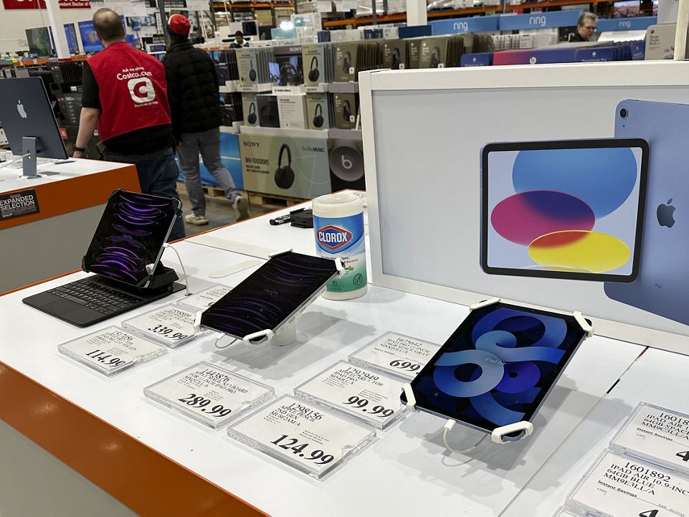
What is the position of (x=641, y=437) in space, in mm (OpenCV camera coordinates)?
(377, 228, 750)

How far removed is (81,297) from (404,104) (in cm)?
84

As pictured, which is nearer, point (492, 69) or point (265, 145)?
point (492, 69)

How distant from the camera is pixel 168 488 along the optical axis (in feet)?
2.76

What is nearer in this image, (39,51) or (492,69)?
(492,69)

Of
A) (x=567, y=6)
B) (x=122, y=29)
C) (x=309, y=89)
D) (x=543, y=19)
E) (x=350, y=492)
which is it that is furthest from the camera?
(x=567, y=6)

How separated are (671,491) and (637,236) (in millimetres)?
423

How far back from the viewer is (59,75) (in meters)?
6.16

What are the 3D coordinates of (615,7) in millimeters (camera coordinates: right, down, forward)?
(3190, -2955, 6975)

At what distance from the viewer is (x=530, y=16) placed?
5.57 metres

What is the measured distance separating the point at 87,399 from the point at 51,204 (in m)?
2.02

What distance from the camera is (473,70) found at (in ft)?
3.50

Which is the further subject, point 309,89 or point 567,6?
point 567,6

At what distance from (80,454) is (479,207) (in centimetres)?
81

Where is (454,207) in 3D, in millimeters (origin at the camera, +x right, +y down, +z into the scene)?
(215, -99, 1169)

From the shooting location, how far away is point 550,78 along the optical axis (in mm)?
983

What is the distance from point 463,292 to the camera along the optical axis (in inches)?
47.4

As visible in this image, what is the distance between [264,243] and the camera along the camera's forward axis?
169cm

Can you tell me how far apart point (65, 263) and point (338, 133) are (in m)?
2.13

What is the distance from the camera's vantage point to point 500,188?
1.04 meters

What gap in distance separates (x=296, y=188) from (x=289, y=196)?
0.42ft

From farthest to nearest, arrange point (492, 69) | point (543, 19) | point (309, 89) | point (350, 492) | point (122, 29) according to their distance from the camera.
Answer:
point (543, 19) → point (309, 89) → point (122, 29) → point (492, 69) → point (350, 492)

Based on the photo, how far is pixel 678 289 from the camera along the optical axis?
93 cm
